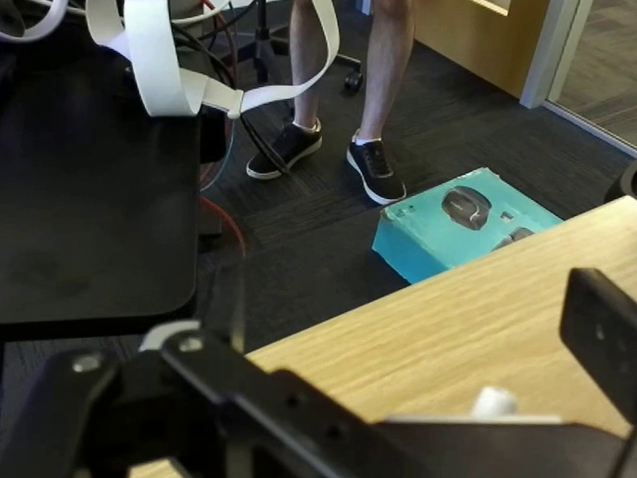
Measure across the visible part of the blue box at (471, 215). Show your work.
Actual span ≈ 17.7 cm
Opposite edges: (379, 254), (523, 194)
Span in the image = √((523 - 379)² + (254 - 194)²) = 156 px
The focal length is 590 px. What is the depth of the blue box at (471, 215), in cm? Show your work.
Depth = focal length · actual span / span in the image = 590 · 17.7 / 156 = 66.9 cm
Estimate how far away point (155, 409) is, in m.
0.11
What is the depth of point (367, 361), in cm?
29.7
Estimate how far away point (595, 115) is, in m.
1.94
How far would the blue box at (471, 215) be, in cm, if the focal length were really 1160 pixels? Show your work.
Depth = focal length · actual span / span in the image = 1160 · 17.7 / 156 = 131.6 cm
